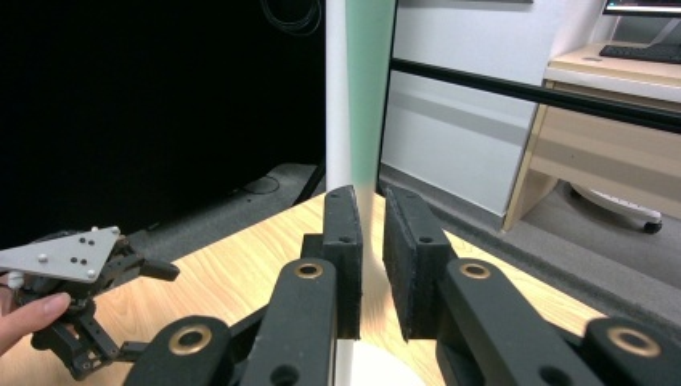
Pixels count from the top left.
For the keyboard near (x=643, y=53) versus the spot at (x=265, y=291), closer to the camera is the spot at (x=265, y=291).
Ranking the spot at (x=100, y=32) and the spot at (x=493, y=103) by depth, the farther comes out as the spot at (x=493, y=103).
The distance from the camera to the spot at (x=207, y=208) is 66.8 inches.
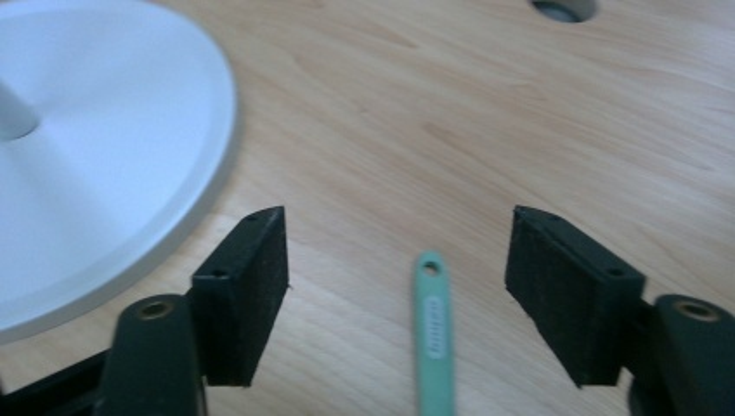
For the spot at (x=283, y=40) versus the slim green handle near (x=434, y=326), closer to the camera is the slim green handle near (x=434, y=326).
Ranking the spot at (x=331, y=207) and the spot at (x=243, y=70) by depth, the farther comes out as the spot at (x=243, y=70).
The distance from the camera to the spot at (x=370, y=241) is 6.9 inches.
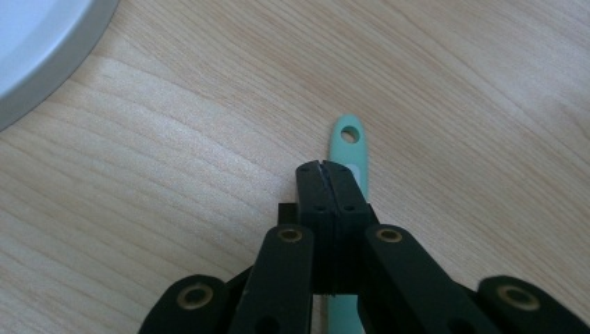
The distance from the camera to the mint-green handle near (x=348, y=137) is 4.9 inches.
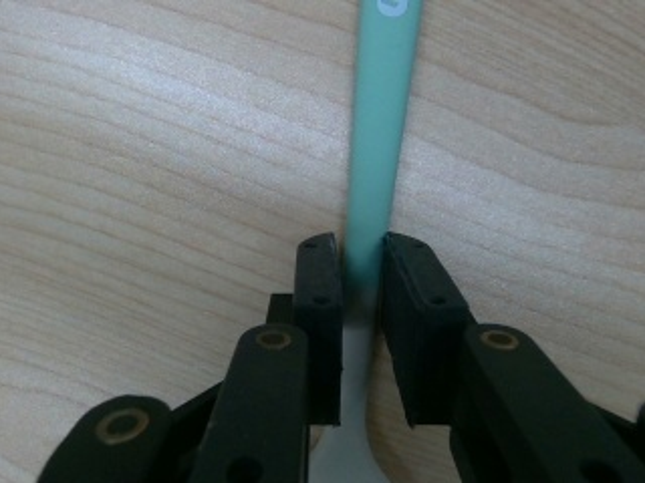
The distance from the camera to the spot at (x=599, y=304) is 4.5 inches.
